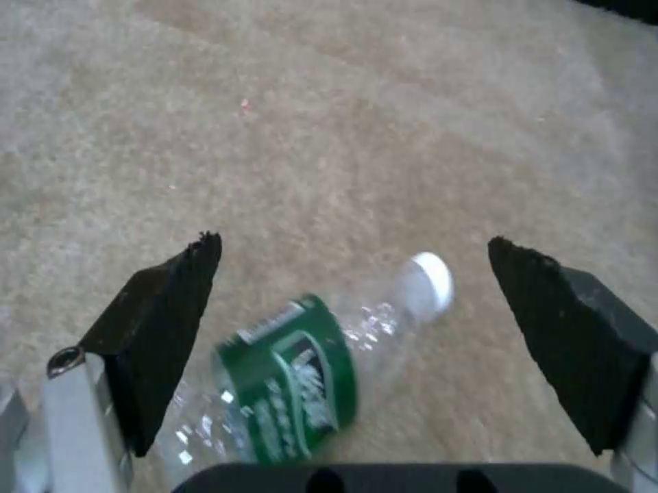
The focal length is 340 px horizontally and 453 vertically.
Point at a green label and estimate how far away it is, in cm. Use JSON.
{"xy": [288, 367], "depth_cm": 14.9}
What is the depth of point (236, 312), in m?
0.23
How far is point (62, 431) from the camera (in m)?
0.06
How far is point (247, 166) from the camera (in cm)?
29.5
